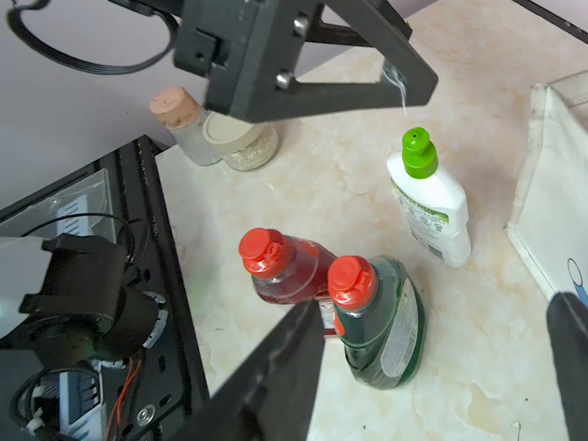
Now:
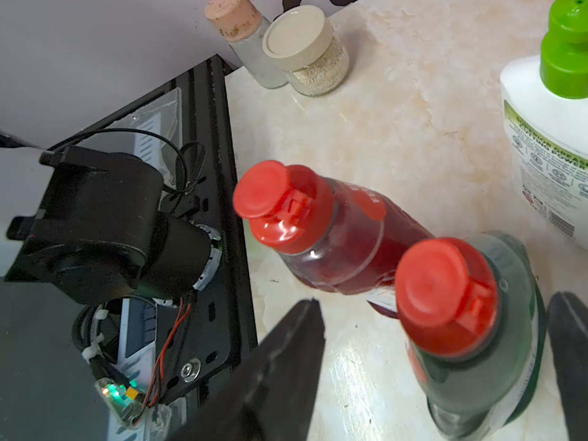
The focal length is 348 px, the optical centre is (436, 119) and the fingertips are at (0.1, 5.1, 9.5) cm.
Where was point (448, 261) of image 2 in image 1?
[351, 263]
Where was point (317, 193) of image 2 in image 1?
[283, 243]
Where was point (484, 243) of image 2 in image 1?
[375, 260]
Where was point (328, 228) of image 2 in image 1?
[287, 263]
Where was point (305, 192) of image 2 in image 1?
[277, 242]
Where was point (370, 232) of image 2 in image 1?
[310, 263]
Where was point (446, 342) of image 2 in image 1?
[350, 298]
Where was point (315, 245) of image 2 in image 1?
[278, 275]
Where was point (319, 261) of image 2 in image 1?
[280, 283]
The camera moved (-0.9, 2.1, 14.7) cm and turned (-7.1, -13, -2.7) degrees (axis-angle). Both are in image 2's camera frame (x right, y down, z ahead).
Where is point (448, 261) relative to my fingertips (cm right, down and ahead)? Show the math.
Match in image 1: (351, 263)
Lens distortion: small, but non-square pixels can throw off triangulation
Depth ≈ 9.5 cm
Right of the camera ≈ 0.3 cm
Down from the camera ≈ 3.6 cm
Offset = (right, down, depth) - fingertips = (0.3, 3.6, 9.5) - (0.1, 5.1, 9.5) = (0.2, -1.5, 0.0) cm
Between the fingers? maybe
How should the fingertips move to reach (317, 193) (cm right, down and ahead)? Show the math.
Match in image 1: (283, 243)
Lens distortion: small
Without the rotation = (283, 243) rotated by (7.1, 13, 2.7) degrees = (369, 185)
Parallax in x = 369 - 317 = 52 px
Pixels from centre = 369 - 436 = -67 px
Depth = (focal length * move right - pixels from centre * move ahead) / parallax = (348 * (-0.9) - (-67) * 14.7) / 52 = (-313.2 - (-984.9)) / 52 = 671.7 / 52 = 12.9 cm
Right of the camera = (x - centre x) * depth / focal length = (317 - 436) * 12.9 / 348 = -4.4 cm
Down from the camera = (y - centre y) * depth / focal length = (193 - 119) * 12.9 / 348 = 2.7 cm
Offset = (right, down, depth) - fingertips = (-4.4, 2.7, 12.9) - (0.1, 5.1, 9.5) = (-4.5, -2.4, 3.4) cm
Between the fingers? no
